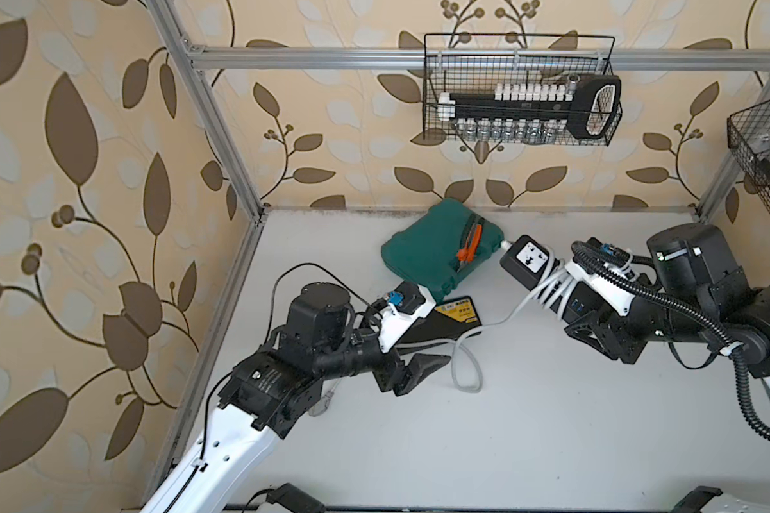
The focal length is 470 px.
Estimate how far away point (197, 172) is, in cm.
103.0
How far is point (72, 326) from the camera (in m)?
0.68
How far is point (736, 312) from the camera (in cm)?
42.7
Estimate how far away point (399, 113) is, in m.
1.03
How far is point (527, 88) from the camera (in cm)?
82.5
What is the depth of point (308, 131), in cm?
109.7
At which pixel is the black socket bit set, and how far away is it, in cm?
(586, 107), 85.0 cm
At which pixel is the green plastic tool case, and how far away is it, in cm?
(451, 236), 108.6 cm
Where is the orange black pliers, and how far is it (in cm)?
(465, 256), 106.8 cm
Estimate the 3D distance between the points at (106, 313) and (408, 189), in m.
0.70
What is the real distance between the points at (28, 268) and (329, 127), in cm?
61.8
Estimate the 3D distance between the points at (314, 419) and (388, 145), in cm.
62.2
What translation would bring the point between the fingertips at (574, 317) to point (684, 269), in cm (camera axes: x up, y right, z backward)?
7.1, 6.2, 18.3
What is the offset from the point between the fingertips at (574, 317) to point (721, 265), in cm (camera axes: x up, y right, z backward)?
7.5, 9.2, 19.6
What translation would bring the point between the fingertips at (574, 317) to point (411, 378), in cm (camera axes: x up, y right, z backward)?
-7.2, -22.2, 5.1
